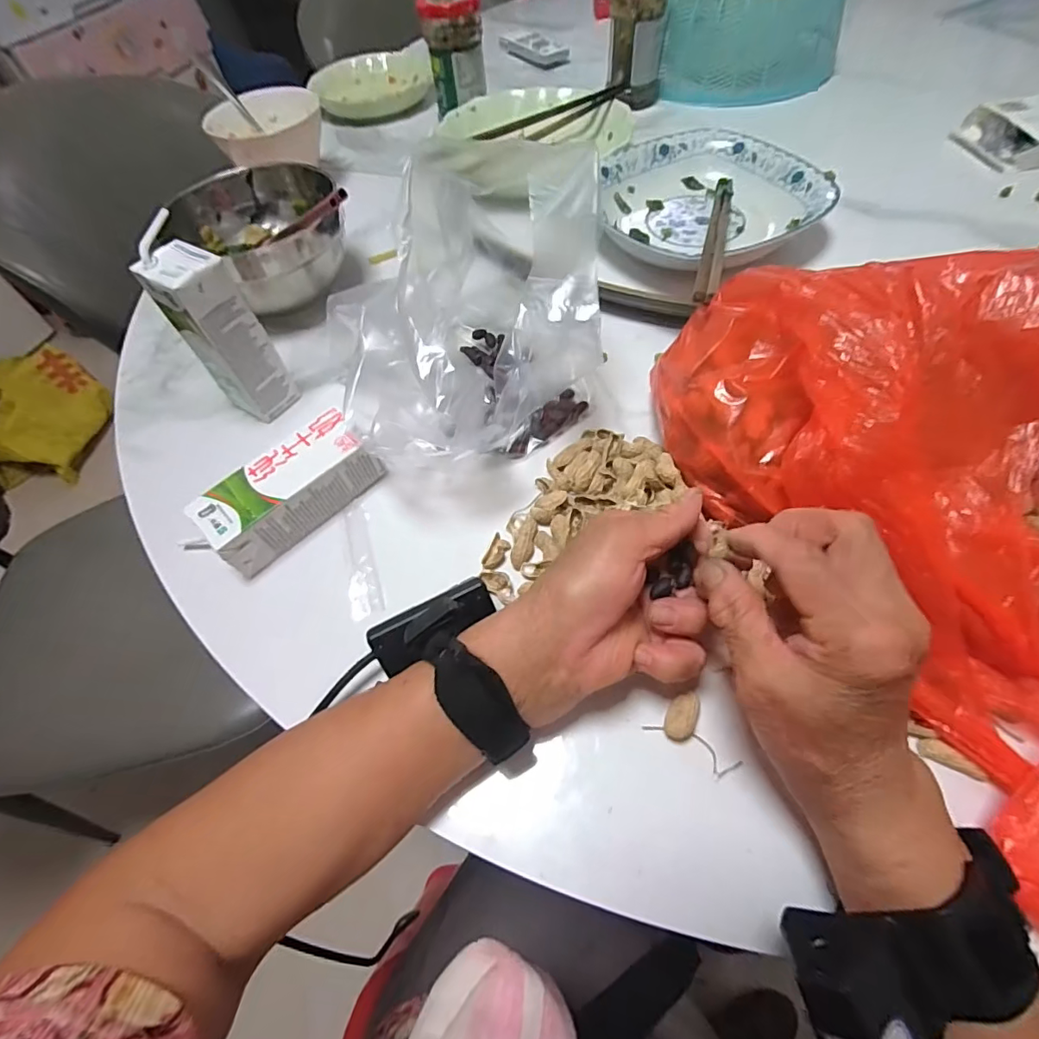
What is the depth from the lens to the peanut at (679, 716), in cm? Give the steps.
Edges: (688, 691), (675, 742)
Physical size parallel to the image plane ≈ 2.8 cm
Size in the image = √((688 - 675)² + (742 - 691)²) = 53 px
Focal length ≈ 510 px
Depth = focal length · physical size / size in the image = 510 · 2.8 / 53 = 26.9 cm
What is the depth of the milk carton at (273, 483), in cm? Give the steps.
Edges: (211, 549), (355, 439)
Physical size parallel to the image plane ≈ 12.4 cm
Size in the image = √((355 - 211)² + (549 - 439)²) = 181 px
Depth = focal length · physical size / size in the image = 510 · 12.4 / 181 = 34.9 cm
